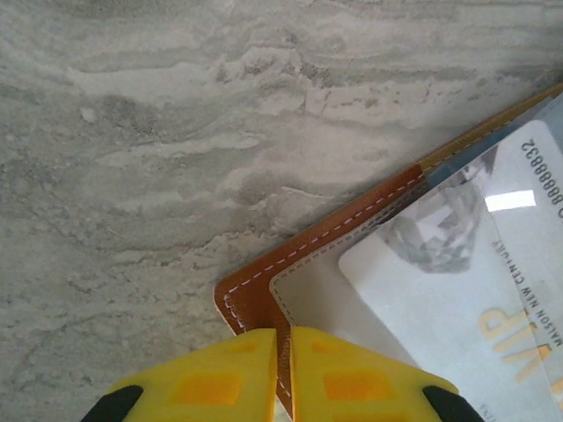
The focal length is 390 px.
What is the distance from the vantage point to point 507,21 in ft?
0.305

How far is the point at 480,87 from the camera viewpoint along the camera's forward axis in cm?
9.5

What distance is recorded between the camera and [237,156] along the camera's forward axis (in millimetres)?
84

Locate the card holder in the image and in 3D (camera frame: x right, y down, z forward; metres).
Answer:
(254, 296), at (-0.006, 0.020, 0.089)

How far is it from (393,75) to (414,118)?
1.2 centimetres

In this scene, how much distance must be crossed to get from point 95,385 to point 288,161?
0.222 ft

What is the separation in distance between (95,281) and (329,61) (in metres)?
0.070

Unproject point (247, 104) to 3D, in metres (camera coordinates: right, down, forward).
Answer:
(-0.007, -0.023, 0.082)

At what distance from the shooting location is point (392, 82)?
0.293ft

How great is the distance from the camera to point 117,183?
0.079m

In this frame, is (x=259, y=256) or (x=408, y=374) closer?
(x=408, y=374)

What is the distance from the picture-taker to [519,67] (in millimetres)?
97

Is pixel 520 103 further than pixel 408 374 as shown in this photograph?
Yes

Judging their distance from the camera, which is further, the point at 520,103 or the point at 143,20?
the point at 520,103

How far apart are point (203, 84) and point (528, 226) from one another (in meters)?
0.079

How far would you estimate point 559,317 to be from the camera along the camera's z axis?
0.099m

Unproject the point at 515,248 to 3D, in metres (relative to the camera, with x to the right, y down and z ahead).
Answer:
(0.054, 0.009, 0.090)

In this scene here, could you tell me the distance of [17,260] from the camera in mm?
78
